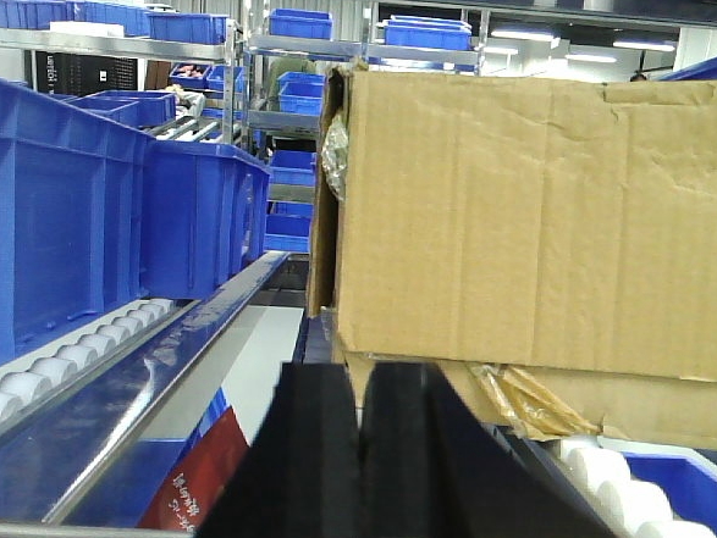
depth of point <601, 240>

31.8 cm

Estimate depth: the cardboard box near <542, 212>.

32.0 cm

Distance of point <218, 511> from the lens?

7.4 cm

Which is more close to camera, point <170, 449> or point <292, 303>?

point <170, 449>

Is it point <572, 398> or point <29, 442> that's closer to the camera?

point <29, 442>

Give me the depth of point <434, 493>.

8.2 cm

